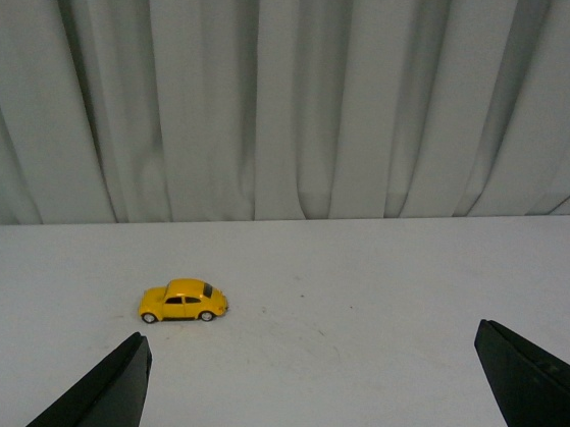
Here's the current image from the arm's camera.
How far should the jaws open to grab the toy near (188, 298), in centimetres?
5 cm
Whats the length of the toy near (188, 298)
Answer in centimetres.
10 cm
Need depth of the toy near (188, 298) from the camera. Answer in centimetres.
46 cm
